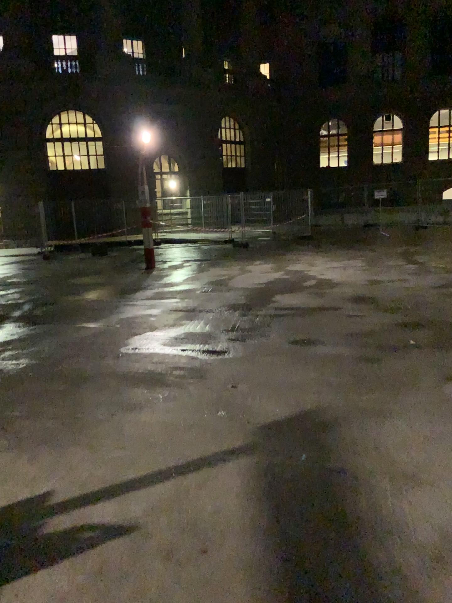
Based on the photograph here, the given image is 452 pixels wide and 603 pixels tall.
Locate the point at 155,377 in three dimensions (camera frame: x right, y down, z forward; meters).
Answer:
(-0.54, 0.64, 3.91)

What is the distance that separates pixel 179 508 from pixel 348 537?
0.70 m

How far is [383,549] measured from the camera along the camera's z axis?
1836mm

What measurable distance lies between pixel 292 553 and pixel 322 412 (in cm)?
131

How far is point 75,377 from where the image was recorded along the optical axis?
3.97 metres

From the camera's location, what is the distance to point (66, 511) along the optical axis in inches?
85.3

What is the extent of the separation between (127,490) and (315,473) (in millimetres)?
879

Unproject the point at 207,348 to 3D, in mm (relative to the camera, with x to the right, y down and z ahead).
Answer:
(-167, 501, 4676)

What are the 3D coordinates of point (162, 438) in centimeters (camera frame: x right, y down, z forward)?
(-35, 80, 281)

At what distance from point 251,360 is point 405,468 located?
2001mm

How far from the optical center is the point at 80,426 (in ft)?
9.94

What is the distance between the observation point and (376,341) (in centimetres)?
462

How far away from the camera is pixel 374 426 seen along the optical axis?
284cm

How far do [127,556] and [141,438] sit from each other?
98 centimetres

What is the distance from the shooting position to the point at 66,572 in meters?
1.80

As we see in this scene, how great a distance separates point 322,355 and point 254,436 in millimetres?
1672

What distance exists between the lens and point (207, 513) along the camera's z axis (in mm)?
2094

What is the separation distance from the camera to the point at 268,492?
2.22 metres
